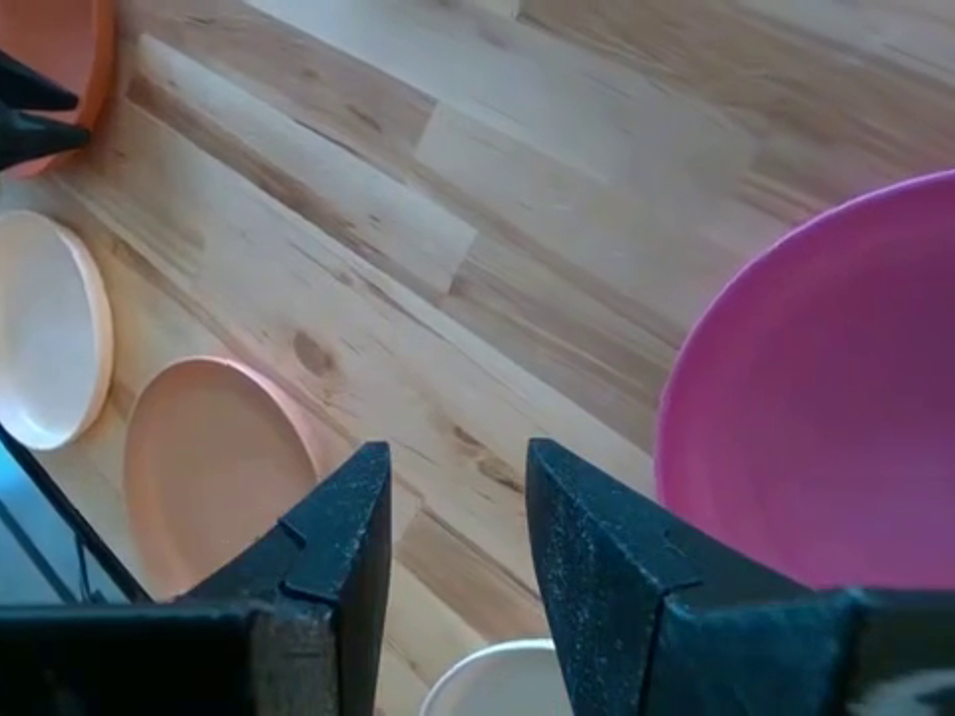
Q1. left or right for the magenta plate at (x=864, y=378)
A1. Right.

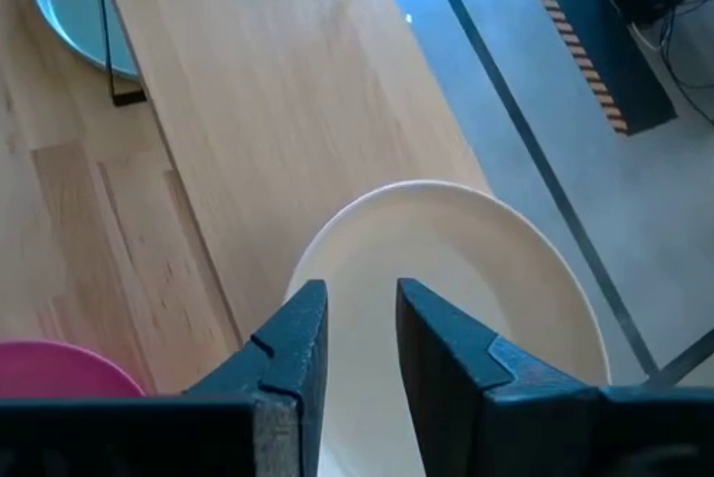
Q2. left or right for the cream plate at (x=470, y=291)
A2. Right.

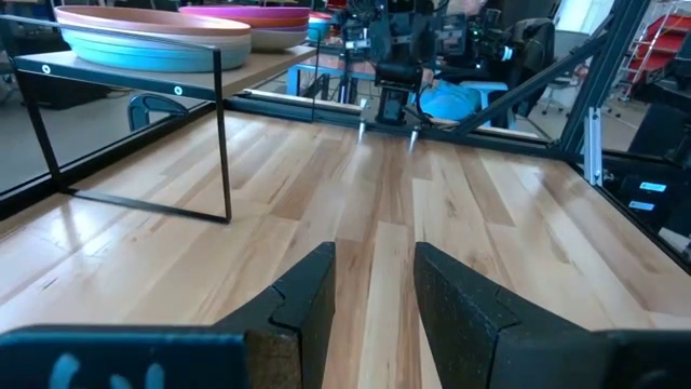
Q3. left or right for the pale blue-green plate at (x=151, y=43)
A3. Left.

